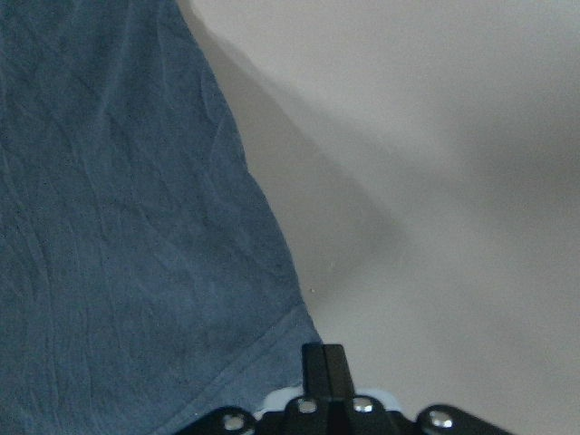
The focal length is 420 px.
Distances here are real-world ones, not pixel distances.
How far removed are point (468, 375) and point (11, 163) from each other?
0.34m

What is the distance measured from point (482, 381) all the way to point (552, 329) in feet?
0.18

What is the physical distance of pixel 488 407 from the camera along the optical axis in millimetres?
259

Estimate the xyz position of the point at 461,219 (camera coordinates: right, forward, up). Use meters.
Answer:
(0.114, 0.281, -0.002)

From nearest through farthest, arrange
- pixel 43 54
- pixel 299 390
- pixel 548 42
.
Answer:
1. pixel 299 390
2. pixel 548 42
3. pixel 43 54

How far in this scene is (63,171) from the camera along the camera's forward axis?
0.29m

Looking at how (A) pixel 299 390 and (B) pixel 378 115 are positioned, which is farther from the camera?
(B) pixel 378 115

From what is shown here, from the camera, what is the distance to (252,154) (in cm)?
30.1

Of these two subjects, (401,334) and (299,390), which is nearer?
(299,390)

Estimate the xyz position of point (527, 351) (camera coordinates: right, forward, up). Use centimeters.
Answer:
(14.8, 26.1, -8.4)

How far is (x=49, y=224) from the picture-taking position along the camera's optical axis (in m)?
0.29

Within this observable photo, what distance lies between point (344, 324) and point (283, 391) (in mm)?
165

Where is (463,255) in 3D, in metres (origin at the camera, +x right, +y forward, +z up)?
(0.114, 0.278, -0.026)

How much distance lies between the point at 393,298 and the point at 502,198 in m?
0.10

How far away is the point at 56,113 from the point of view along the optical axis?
29.4 cm

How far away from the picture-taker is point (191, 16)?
1.038 feet

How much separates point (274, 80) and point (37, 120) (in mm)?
170

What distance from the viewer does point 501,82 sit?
0.903 ft

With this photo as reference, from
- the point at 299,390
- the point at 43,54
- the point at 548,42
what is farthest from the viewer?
the point at 43,54

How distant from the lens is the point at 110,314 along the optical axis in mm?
273

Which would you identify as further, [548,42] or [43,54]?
[43,54]

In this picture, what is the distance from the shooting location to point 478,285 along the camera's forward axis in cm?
27.3

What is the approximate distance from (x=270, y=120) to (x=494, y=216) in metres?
0.17
